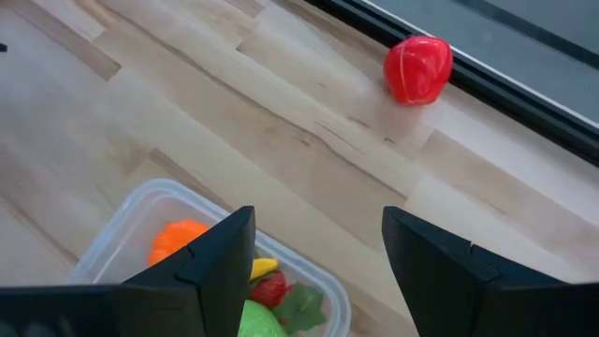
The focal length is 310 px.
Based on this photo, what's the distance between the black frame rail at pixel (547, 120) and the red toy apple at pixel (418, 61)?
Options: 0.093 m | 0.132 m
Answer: 0.132 m
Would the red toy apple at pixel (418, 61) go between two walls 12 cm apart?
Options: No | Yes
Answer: Yes
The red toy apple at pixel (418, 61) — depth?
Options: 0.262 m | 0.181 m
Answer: 0.262 m
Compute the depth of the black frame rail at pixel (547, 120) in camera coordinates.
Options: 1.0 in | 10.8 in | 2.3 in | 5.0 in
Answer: 10.8 in
